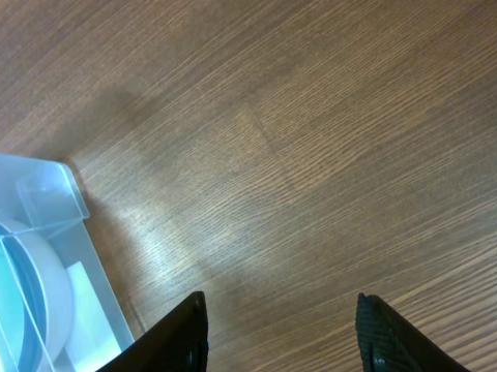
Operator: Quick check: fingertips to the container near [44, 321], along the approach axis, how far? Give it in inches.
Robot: 5.8 inches.
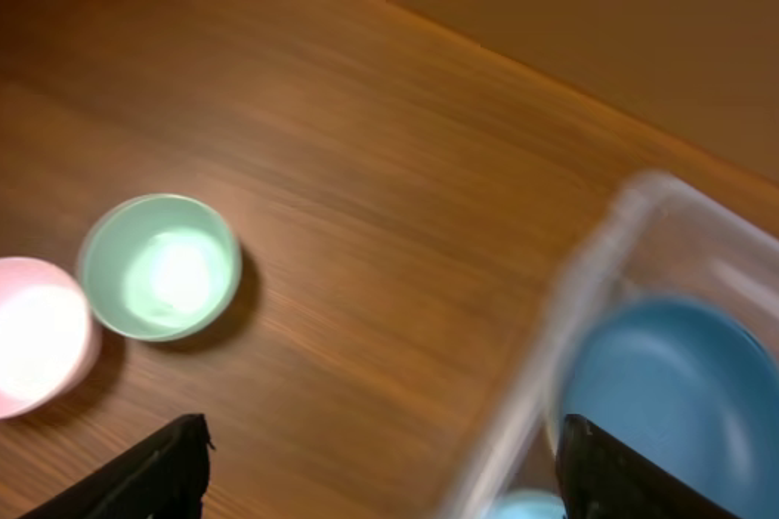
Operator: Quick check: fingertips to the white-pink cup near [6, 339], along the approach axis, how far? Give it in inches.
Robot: 9.9 inches.
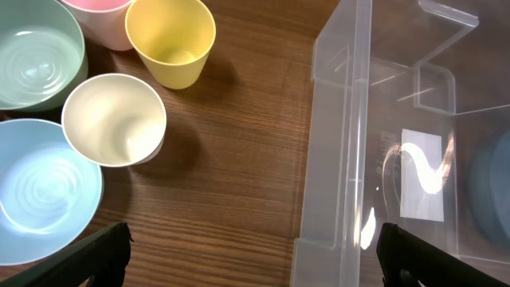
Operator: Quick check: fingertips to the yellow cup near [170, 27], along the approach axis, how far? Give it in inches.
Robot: 9.1 inches.
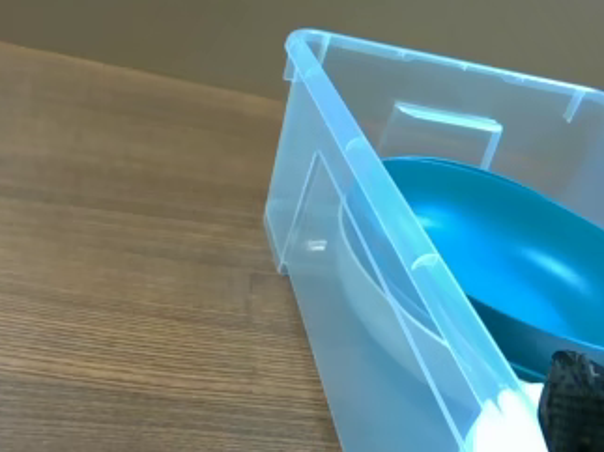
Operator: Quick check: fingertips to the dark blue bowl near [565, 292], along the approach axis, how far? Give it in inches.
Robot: 9.8 inches.
